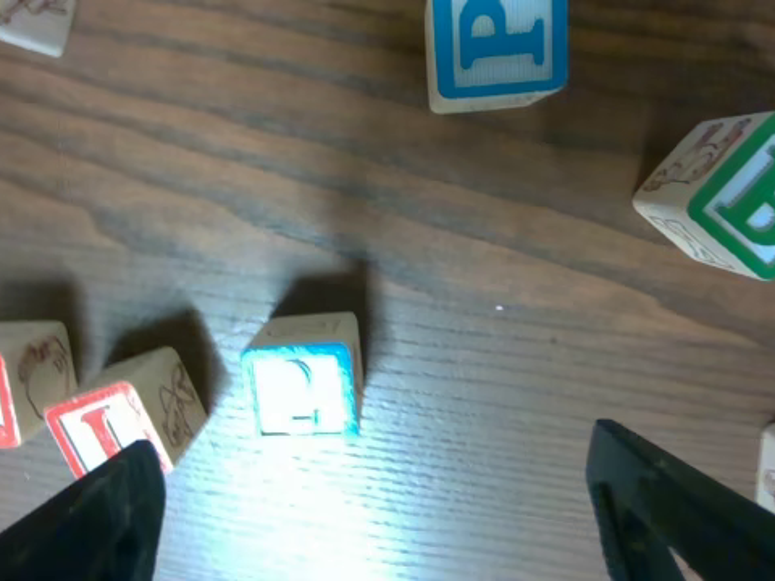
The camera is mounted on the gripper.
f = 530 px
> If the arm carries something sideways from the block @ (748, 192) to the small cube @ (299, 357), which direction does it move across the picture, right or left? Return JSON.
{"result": "left"}
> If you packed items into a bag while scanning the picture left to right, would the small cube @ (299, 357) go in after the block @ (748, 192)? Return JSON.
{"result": "no"}
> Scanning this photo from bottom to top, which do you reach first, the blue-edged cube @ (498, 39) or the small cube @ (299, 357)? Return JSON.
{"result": "the small cube"}
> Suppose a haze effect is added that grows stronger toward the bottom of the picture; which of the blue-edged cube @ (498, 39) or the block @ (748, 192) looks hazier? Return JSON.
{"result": "the block"}
